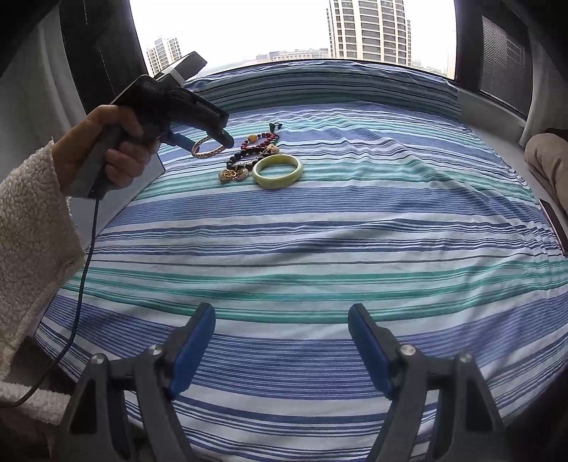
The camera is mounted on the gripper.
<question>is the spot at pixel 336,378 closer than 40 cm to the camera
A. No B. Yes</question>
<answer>B.</answer>
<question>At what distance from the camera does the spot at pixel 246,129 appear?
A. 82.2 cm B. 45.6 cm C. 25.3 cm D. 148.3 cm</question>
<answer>B.</answer>
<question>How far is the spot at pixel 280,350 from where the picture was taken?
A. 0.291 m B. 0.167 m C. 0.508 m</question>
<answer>B.</answer>
